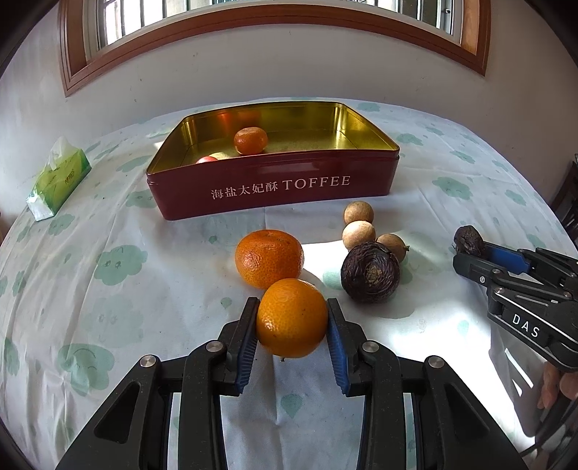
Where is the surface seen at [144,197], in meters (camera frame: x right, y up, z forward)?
(-0.166, 0.044, 0.217)

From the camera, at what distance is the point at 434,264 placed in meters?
0.154

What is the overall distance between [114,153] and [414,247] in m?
0.531

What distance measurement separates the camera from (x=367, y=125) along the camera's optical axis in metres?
0.237

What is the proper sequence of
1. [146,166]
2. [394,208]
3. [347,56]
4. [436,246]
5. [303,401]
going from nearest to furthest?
[303,401]
[436,246]
[394,208]
[146,166]
[347,56]

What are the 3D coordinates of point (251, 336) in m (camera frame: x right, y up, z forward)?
(-0.016, -0.044, 0.089)

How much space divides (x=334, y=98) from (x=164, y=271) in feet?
1.715

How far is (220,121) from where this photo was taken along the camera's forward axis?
291 mm

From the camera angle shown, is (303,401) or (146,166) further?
(146,166)

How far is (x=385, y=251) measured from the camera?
0.128 m

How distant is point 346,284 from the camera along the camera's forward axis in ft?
0.432

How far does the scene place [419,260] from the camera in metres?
0.157

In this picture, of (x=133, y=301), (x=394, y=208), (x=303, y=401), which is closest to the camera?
(x=303, y=401)

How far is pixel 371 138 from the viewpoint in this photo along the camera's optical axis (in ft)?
0.774

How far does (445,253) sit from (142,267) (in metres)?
0.257

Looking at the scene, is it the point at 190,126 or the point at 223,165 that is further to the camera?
the point at 190,126

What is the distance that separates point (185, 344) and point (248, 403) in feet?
0.172

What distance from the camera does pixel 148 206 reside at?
0.673 ft

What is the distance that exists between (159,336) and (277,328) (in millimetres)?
87

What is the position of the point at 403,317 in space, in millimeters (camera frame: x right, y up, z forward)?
(76, -53, 127)

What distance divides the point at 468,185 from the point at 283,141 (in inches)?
10.89

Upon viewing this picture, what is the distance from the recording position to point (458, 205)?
20.9 cm

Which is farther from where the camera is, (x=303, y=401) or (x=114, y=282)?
(x=114, y=282)
